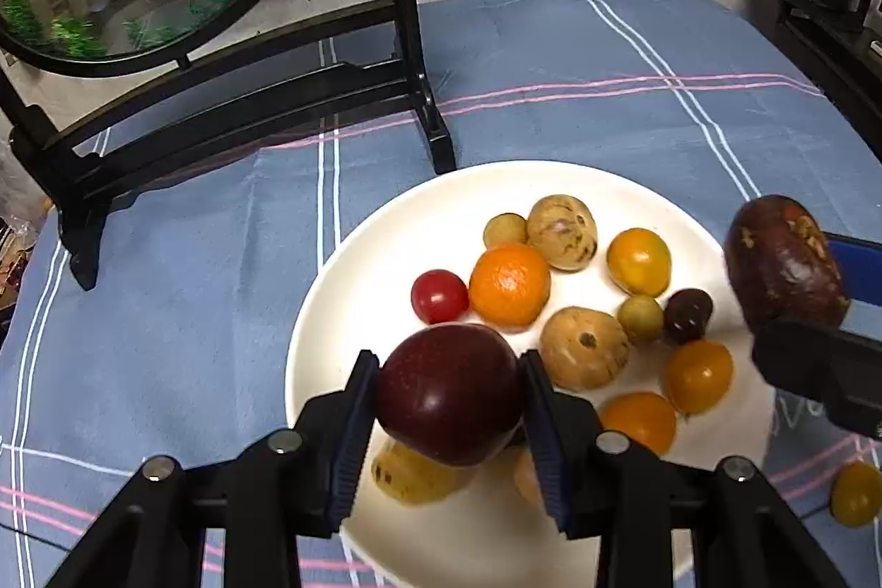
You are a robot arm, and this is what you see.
> Does the width of the dark red fruit at (x=448, y=389) exceed 0.056 m? Reply YES or NO.
NO
> For the white plate and the small red tomato at (x=440, y=296), whose distance to the camera is larger?
small red tomato
> Do you think the dark red fruit at (x=448, y=389) or the cloth at (x=656, y=89) is closer to the camera?
dark red fruit
